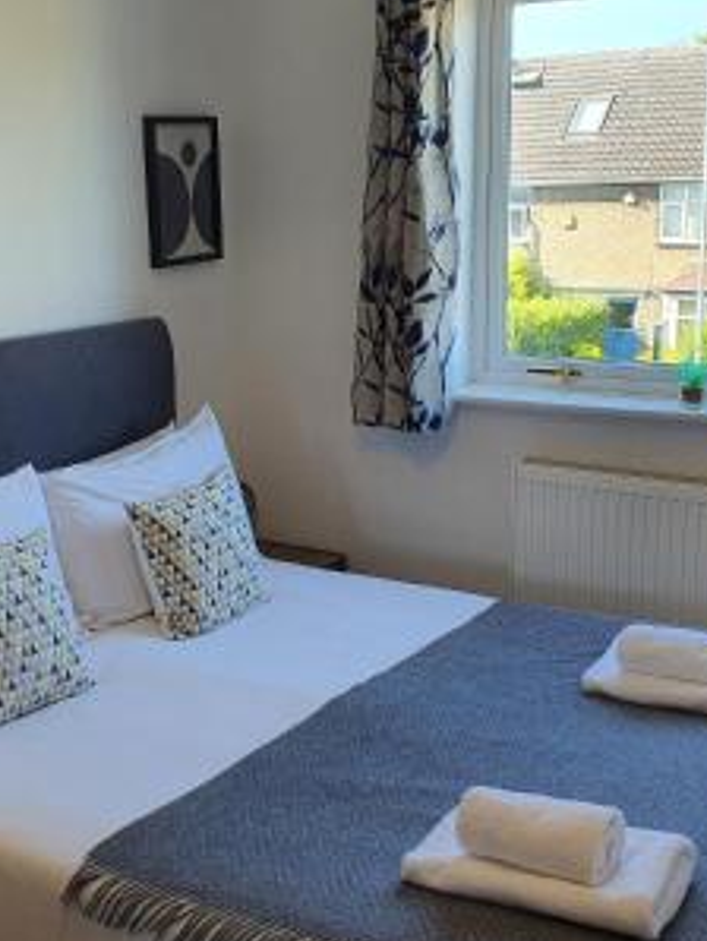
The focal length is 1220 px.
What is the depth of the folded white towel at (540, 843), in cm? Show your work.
Edge pixels: (455, 821), (622, 850)
True span ≈ 23.4 cm
Apparent span = √((622 - 455)² + (850 - 821)²) = 169 px
Depth = focal length · true span / apparent span = 1220 · 23.4 / 169 = 168.9 cm
